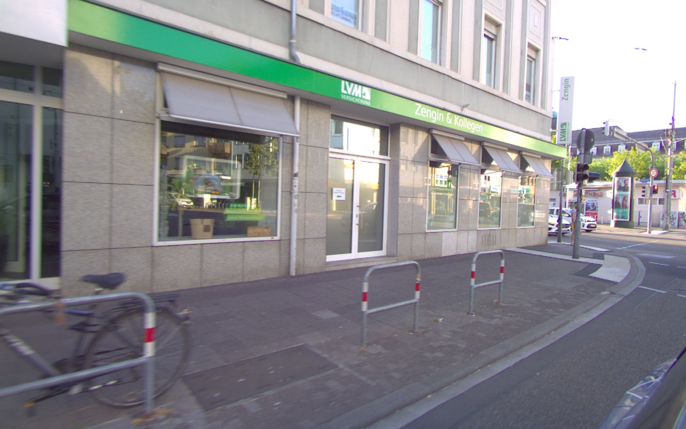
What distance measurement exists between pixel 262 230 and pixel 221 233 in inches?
28.7

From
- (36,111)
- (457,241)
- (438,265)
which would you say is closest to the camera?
(36,111)

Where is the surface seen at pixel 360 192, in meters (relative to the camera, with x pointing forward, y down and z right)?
(8.60, -0.49, 0.41)

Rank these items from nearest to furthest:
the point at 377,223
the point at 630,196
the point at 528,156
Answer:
the point at 377,223
the point at 528,156
the point at 630,196

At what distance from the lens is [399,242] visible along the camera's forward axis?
900cm

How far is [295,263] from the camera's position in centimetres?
697

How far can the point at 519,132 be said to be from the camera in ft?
38.5

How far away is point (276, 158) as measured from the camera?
6.97 m

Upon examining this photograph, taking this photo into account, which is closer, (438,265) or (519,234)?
(438,265)

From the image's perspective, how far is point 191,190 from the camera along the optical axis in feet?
19.3

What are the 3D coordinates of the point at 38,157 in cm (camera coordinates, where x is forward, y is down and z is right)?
(485, -73, -400)

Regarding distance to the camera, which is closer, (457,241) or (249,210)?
(249,210)

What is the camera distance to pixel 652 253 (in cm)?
1245

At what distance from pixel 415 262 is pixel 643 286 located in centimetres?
436

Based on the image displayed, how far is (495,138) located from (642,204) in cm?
3318

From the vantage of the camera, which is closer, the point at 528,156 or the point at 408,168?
the point at 408,168

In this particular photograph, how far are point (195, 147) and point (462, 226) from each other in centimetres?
784

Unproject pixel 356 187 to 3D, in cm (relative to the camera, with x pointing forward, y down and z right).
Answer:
(850, -59, 32)

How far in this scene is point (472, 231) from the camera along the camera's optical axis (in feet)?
36.3

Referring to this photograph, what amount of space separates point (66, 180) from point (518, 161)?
12462 millimetres

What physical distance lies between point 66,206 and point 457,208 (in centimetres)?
889

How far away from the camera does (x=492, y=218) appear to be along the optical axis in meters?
12.0

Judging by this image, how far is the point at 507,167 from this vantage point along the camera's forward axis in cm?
1099
